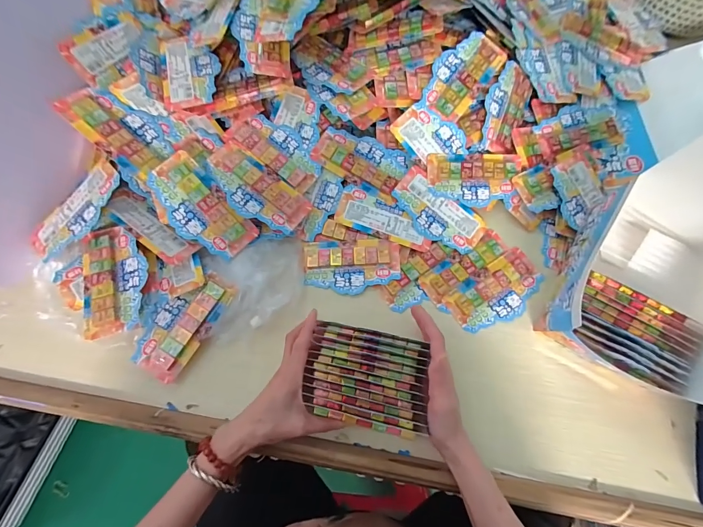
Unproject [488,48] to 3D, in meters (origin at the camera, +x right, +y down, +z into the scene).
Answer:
(0.203, -0.319, 0.495)

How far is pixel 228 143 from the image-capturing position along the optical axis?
1.578ft

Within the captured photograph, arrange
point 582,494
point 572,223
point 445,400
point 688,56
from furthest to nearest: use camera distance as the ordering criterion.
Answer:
point 688,56, point 572,223, point 582,494, point 445,400

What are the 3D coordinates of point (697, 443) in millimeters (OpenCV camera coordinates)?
(421, 220, 406)

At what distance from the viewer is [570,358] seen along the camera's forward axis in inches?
17.79

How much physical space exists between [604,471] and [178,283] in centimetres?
57.9

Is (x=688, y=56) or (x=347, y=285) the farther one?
(x=688, y=56)

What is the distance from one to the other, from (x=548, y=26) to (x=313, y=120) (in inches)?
16.11

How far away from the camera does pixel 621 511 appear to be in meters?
0.377

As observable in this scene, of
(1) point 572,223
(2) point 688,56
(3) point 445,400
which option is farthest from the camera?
(2) point 688,56

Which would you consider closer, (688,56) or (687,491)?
(687,491)

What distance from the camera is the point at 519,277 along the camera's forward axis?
48.2cm

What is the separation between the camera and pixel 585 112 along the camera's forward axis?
0.539 m

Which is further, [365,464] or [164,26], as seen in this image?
[164,26]

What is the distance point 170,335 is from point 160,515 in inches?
7.53

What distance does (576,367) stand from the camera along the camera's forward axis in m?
0.447

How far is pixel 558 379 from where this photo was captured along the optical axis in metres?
0.438

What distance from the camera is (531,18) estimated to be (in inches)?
21.16

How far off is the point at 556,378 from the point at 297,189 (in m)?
0.438

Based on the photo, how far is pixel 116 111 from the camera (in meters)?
0.433

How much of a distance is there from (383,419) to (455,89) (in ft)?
1.529

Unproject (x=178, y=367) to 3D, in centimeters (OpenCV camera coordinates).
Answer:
(-22.1, 13.3, 42.6)

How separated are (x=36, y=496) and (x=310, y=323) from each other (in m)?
1.083
